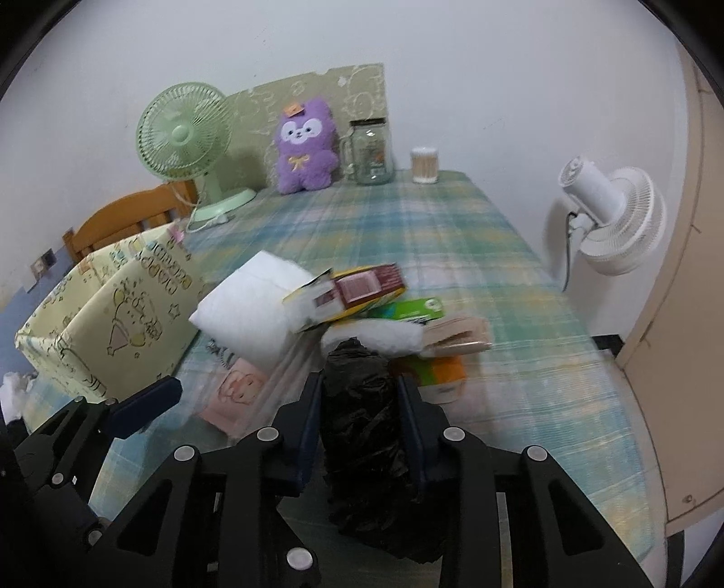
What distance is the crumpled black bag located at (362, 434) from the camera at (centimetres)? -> Looks like 10.5 centimetres.
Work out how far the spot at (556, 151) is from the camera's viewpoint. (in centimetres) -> Depth: 49.1 centimetres.
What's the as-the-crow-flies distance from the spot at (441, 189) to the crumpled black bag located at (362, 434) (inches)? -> The distance is about 18.8 inches.
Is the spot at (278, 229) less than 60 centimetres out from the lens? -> Yes.
